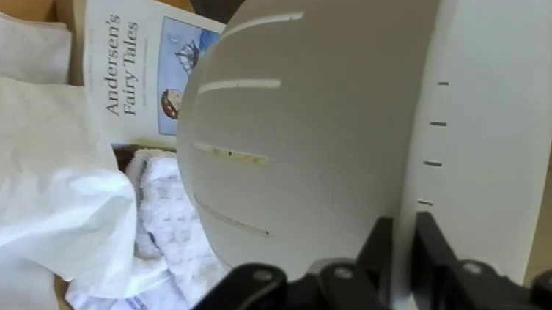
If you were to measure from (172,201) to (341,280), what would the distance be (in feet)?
1.144

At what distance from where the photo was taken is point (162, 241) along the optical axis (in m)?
0.446

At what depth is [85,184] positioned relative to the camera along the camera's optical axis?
38.9 centimetres

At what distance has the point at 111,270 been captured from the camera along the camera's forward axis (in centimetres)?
41.6

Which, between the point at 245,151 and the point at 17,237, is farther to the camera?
the point at 17,237

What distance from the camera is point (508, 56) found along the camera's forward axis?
27.0 centimetres

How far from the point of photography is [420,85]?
0.145 metres

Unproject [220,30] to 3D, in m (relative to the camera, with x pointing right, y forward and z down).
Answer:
(-0.053, 0.530, -0.120)

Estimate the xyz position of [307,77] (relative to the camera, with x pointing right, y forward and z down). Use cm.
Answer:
(1.0, 17.6, -2.5)

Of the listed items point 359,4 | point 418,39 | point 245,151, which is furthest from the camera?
point 245,151

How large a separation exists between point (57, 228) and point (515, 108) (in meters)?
0.303

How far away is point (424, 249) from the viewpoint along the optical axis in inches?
5.59

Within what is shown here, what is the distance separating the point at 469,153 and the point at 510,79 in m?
0.044

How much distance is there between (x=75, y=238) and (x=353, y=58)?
301 millimetres

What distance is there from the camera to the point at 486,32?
0.263 m

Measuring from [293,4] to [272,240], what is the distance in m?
0.084

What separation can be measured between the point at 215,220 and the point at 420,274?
0.318 feet

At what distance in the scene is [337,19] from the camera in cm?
17.3

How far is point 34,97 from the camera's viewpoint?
15.59 inches

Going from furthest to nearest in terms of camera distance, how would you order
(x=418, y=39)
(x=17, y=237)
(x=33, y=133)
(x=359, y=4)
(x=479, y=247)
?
(x=33, y=133), (x=17, y=237), (x=479, y=247), (x=359, y=4), (x=418, y=39)

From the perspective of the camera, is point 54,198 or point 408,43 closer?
point 408,43

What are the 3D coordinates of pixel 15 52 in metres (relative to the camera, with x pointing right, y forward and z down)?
(-0.191, 0.411, -0.075)
